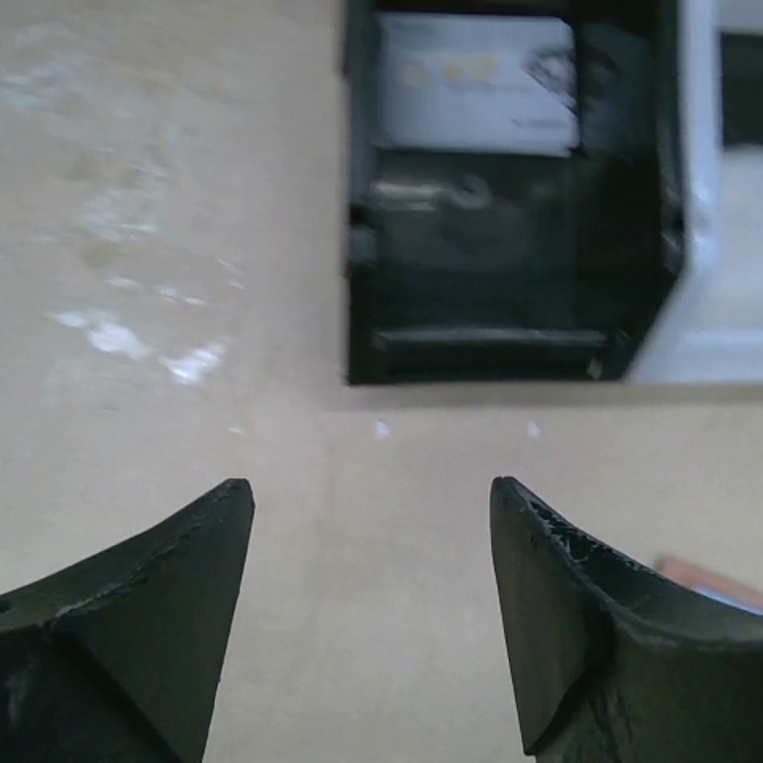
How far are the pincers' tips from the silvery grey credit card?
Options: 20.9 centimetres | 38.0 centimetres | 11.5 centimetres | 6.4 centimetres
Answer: 20.9 centimetres
